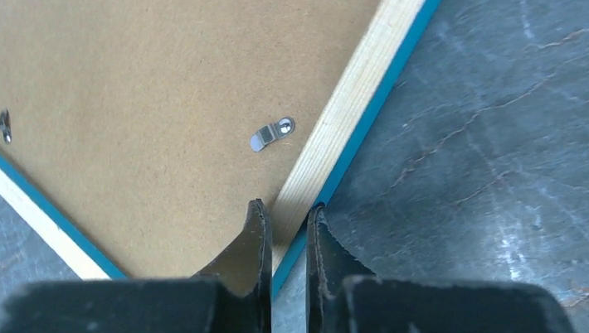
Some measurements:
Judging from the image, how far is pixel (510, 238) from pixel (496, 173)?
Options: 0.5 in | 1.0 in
1.0 in

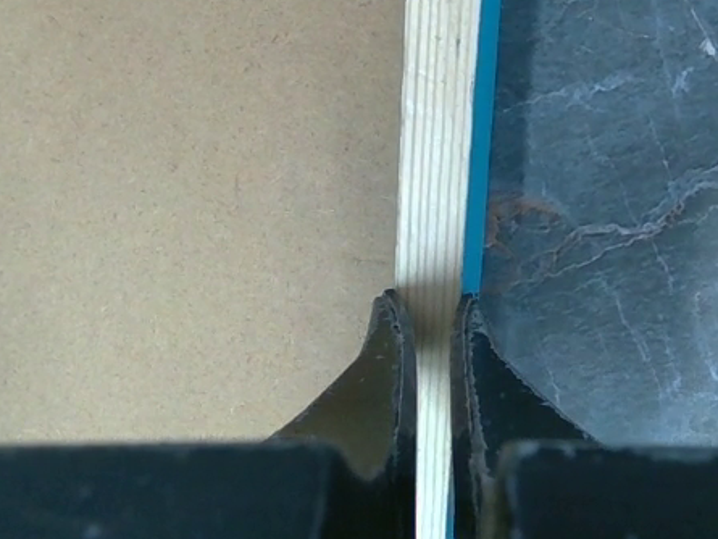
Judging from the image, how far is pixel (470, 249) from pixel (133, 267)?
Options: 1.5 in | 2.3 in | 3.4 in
3.4 in

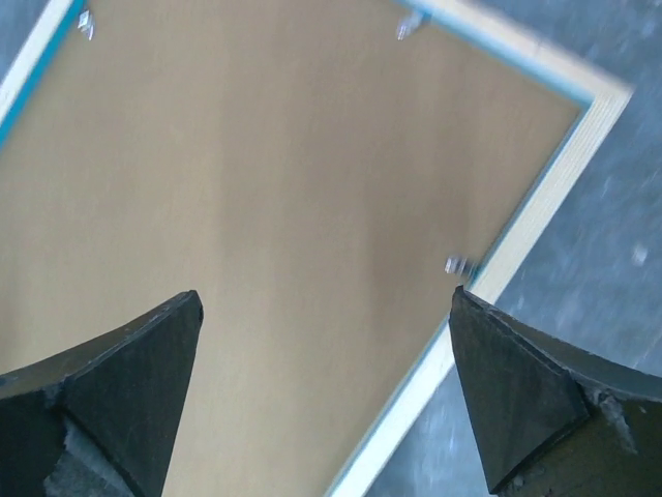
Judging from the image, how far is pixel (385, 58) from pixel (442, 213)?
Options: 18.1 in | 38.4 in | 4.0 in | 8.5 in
4.0 in

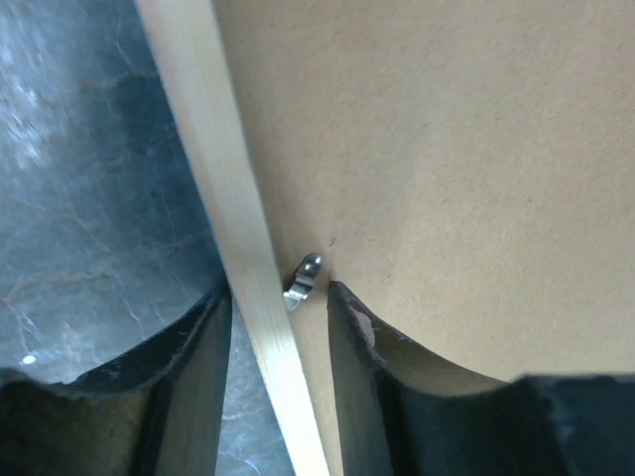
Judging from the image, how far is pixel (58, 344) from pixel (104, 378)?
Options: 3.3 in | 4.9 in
3.3 in

